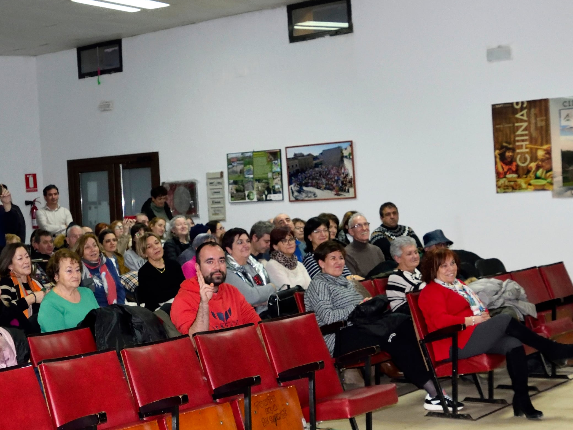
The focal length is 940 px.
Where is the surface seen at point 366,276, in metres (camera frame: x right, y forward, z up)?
(0.71, 8.42, -0.55)

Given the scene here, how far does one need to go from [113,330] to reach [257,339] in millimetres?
834

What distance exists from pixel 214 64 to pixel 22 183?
373cm

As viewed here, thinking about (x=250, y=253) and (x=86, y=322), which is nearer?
(x=86, y=322)

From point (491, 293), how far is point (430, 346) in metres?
0.82

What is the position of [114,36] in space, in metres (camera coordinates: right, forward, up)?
(-2.36, 12.80, 2.43)

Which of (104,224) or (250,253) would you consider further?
(104,224)

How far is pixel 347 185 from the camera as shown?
11180 mm

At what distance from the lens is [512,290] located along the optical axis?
6.67m

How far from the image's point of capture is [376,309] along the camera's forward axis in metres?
6.10

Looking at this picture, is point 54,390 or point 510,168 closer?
point 54,390

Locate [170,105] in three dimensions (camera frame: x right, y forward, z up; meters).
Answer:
(-1.58, 12.64, 1.48)

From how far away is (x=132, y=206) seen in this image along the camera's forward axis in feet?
43.7

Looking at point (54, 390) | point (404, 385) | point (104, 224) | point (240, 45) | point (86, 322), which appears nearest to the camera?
point (54, 390)

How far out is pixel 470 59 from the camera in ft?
33.9

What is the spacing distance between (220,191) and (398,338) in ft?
21.2

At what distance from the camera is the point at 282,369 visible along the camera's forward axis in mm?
4870

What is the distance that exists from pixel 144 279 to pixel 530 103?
4.87 m

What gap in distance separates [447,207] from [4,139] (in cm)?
678

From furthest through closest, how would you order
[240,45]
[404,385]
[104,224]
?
[240,45]
[104,224]
[404,385]

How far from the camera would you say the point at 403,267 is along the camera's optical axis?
21.7 ft

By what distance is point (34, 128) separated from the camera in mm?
14027

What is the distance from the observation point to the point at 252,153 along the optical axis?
11921 mm
